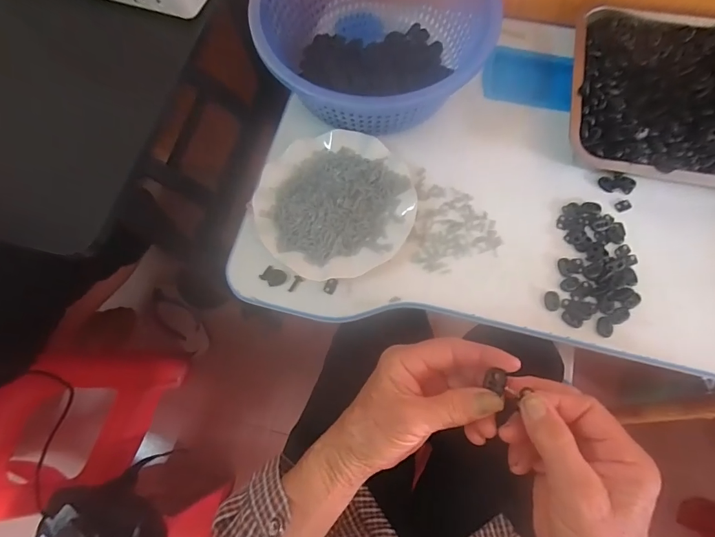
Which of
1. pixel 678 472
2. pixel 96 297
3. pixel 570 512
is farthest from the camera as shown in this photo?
pixel 678 472

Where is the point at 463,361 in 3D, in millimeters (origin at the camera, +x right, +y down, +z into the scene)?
(76, 67, 285)

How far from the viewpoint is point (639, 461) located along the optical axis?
23.6cm

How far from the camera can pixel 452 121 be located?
513 millimetres

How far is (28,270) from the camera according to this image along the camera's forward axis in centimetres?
78.0

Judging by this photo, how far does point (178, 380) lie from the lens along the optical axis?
3.341 feet

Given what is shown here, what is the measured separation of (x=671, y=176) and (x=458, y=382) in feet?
1.15

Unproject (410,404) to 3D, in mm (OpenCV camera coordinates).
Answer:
(36, 94, 273)

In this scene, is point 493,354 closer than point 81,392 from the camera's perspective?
Yes

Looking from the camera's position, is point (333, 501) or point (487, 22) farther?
point (487, 22)

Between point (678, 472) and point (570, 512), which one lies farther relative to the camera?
point (678, 472)

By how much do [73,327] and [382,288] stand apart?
554 mm

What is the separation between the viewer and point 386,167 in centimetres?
47.7

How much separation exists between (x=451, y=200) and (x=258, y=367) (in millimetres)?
784

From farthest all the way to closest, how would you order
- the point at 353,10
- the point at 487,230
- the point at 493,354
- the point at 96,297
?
the point at 96,297 > the point at 353,10 > the point at 487,230 > the point at 493,354

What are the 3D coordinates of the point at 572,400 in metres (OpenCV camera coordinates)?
(0.145, 0.089, 0.267)

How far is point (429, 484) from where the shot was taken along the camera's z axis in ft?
1.90

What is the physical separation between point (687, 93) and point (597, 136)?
12.2 centimetres

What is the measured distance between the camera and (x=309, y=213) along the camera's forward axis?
1.464 ft

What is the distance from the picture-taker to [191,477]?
0.96 metres

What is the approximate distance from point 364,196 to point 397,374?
0.24 meters

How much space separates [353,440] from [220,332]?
0.85 meters

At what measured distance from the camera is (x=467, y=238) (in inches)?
18.33
